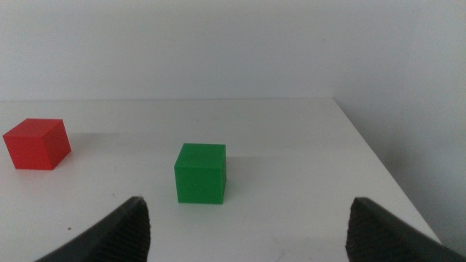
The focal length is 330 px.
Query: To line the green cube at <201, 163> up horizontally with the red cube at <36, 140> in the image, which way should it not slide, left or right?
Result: Right.
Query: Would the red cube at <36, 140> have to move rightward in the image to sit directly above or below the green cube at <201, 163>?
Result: Yes.
